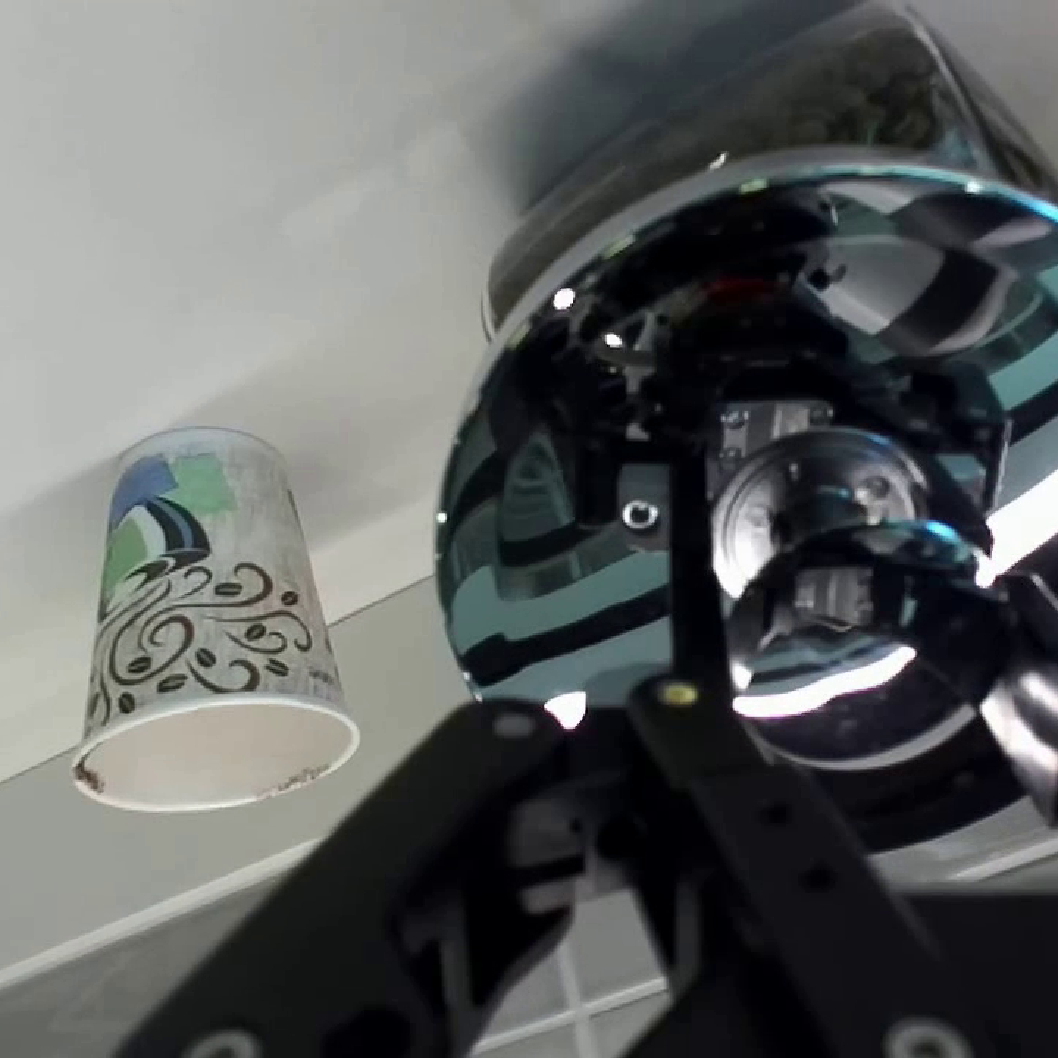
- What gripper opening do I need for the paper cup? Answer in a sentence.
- Width-wise, the paper cup comes in at 7.1cm.
